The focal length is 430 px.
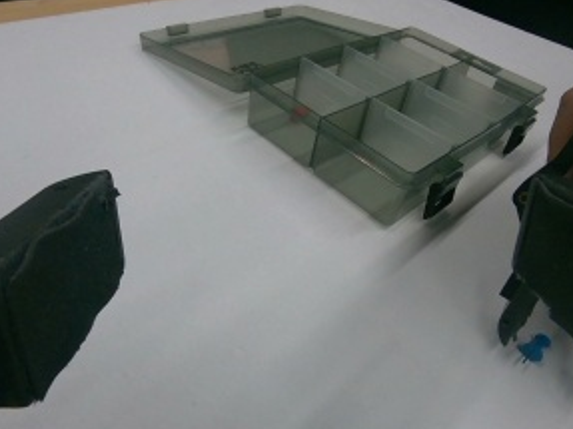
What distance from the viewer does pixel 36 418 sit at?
15.3 centimetres

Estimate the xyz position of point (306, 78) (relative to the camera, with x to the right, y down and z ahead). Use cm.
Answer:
(1.4, -9.8, 31.0)

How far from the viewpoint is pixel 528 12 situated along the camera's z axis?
0.675m

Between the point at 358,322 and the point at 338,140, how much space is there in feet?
0.333

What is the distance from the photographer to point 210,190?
255mm

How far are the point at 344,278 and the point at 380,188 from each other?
0.058 meters

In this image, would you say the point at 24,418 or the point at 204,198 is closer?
the point at 24,418

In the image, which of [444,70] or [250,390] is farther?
[444,70]

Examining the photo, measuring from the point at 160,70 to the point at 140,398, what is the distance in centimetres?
27.0

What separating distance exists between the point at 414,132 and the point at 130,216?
173 millimetres

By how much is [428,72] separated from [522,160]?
0.101m

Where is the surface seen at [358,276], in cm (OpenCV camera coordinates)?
(3.7, 3.2, 22.4)

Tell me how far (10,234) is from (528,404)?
205 millimetres

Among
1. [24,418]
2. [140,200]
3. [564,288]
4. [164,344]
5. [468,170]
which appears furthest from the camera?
[468,170]

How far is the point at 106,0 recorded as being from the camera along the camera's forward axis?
473 millimetres

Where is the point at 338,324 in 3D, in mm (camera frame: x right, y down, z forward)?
(24, 51, 201)

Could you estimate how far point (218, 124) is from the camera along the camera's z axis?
30.7cm

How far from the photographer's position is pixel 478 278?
0.776 ft

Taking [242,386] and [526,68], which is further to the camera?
[526,68]

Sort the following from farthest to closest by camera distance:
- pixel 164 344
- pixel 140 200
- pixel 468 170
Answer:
pixel 468 170
pixel 140 200
pixel 164 344

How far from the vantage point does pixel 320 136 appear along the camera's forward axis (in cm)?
25.9

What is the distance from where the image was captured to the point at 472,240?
25.9 cm

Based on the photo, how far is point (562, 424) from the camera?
0.597 feet
